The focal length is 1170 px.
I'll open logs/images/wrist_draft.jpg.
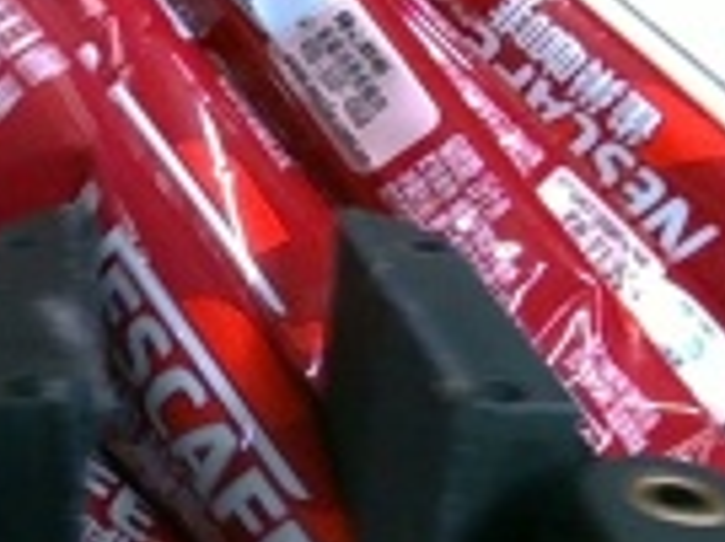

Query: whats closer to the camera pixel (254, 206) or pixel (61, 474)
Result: pixel (61, 474)
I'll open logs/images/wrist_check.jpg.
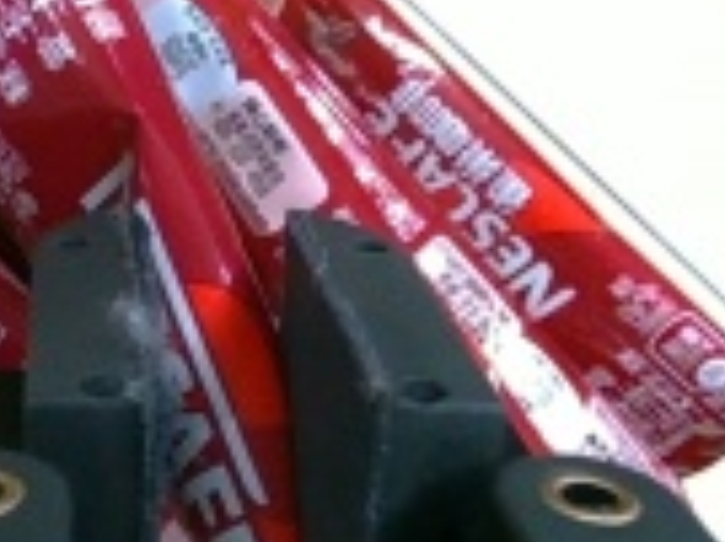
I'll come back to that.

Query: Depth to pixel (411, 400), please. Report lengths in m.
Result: 0.079 m
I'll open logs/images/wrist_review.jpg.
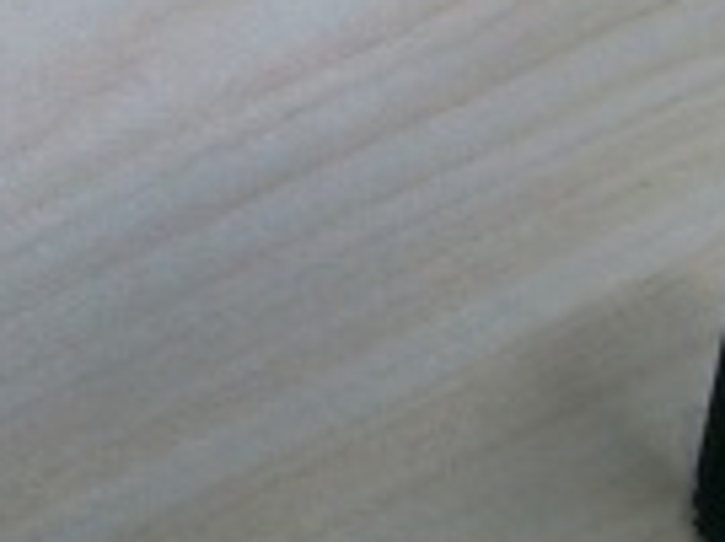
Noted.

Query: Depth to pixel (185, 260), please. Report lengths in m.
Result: 0.108 m
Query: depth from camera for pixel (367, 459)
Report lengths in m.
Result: 0.105 m
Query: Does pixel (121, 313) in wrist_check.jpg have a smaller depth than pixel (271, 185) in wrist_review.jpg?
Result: yep
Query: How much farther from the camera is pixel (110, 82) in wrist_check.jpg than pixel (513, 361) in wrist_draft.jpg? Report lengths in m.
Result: 0.025 m
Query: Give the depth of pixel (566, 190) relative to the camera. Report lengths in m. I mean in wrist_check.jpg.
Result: 0.171 m
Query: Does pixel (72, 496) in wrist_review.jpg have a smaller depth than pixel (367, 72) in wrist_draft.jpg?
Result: yep
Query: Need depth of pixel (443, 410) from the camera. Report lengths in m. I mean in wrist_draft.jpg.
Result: 0.076 m
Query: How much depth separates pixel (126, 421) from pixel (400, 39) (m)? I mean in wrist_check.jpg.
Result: 0.092 m
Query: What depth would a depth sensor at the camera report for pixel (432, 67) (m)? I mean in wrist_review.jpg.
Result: 0.121 m
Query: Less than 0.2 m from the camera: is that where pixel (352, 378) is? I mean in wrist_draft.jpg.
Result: yep
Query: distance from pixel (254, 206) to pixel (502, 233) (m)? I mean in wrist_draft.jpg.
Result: 0.038 m
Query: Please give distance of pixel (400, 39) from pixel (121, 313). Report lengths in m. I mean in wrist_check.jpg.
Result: 0.092 m
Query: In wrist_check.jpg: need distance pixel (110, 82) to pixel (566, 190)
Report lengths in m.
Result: 0.083 m
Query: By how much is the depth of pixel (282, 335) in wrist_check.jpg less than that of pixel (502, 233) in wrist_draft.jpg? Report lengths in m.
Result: 0.020 m
